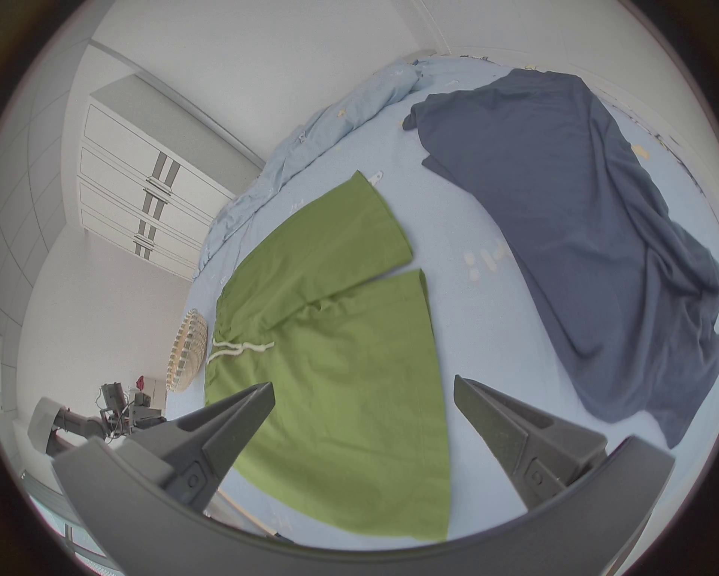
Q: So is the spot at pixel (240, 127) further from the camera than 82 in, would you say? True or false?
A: false
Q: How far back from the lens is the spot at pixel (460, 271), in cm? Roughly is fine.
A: approx. 18 cm
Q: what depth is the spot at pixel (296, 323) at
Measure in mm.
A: approx. 269 mm
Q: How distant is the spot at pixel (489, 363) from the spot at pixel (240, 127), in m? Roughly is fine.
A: approx. 1.96 m
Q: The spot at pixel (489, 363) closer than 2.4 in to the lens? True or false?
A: false
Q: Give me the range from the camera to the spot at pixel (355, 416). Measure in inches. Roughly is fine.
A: approx. 7 in
